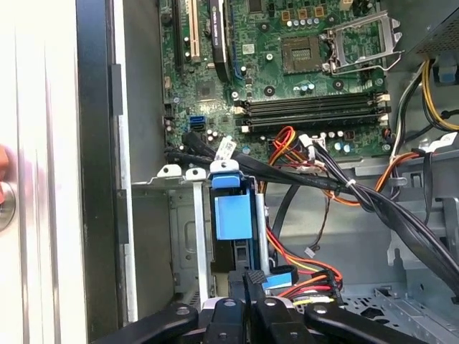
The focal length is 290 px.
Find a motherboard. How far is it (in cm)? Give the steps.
Location: (249, 64)
Edge pixels: (163, 80), (384, 80)
Apparent size = 384 − 163 = 221 px
Actual size ≈ 24.4 cm
Depth = focal length × actual size ÷ apparent size = 290 × 24.4 ÷ 221 = 32.0 cm
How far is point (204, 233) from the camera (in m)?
0.176
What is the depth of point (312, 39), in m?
0.314
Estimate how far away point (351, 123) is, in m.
0.296
